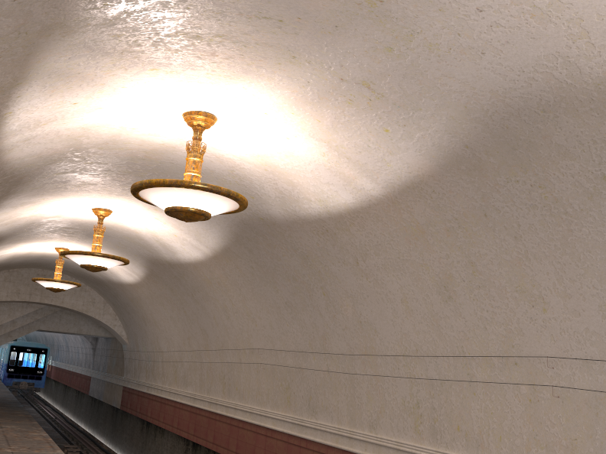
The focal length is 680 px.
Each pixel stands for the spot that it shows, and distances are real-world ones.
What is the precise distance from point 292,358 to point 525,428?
4.52m

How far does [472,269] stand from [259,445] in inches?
239

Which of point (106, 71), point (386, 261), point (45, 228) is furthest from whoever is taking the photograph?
point (45, 228)

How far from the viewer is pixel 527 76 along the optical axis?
4.13 m

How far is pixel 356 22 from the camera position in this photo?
419 centimetres

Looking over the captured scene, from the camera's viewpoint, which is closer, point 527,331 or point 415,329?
point 527,331

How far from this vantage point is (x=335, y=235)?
7354 millimetres

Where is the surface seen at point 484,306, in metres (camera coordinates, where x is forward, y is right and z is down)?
(5.96, 1.60, 0.70)

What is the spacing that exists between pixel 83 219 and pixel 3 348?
33.4m

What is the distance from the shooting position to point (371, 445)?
7.79 meters

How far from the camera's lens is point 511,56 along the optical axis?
4.06m

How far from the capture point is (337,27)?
14.0ft

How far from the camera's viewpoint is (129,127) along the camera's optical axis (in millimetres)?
6300

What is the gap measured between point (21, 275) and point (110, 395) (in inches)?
208

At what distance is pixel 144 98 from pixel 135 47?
1103mm

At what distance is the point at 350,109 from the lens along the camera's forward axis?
17.4 feet

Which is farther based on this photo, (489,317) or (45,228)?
(45,228)

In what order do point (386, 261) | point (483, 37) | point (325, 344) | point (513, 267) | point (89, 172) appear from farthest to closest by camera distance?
1. point (325, 344)
2. point (89, 172)
3. point (386, 261)
4. point (513, 267)
5. point (483, 37)

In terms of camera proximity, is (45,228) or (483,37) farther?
(45,228)

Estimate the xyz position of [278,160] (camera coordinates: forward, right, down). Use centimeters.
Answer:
(666, -24, -65)

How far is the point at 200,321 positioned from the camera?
516 inches

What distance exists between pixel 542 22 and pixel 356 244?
3.75 meters

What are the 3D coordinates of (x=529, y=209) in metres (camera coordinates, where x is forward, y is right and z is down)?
(5.03, 1.67, -0.13)
